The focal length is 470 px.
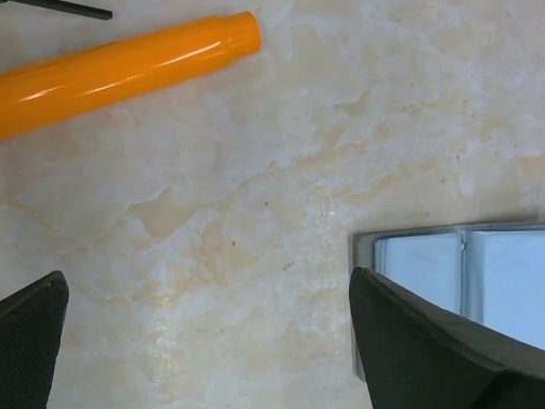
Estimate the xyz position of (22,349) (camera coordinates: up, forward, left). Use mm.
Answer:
(-34, 102, 59)

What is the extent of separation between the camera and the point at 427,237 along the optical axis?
33.2 cm

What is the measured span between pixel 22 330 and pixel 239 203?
210 mm

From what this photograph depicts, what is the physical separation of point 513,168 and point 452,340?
1.011 ft

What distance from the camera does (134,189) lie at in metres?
0.29

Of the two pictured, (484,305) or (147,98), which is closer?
(147,98)

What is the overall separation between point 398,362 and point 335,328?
22.5 centimetres

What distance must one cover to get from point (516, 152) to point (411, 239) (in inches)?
4.25

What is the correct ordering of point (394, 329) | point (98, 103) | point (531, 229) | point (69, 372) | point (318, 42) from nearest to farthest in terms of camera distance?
point (394, 329) < point (98, 103) < point (69, 372) < point (318, 42) < point (531, 229)

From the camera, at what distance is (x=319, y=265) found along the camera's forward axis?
32.5cm

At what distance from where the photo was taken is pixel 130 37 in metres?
0.28

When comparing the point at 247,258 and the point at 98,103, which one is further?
the point at 247,258

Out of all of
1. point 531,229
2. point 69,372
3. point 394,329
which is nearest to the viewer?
point 394,329

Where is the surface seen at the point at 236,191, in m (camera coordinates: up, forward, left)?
(0.008, 0.306, 0.024)

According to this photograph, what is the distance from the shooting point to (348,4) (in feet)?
1.05

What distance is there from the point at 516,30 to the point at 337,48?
0.443 ft

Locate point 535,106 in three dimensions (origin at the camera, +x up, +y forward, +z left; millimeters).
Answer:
(70, 365, -188)

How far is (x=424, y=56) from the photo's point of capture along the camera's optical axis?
338mm

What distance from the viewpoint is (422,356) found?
10.1 cm

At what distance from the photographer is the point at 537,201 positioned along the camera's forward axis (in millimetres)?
370

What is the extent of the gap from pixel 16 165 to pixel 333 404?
10.47 inches

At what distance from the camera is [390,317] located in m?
0.12
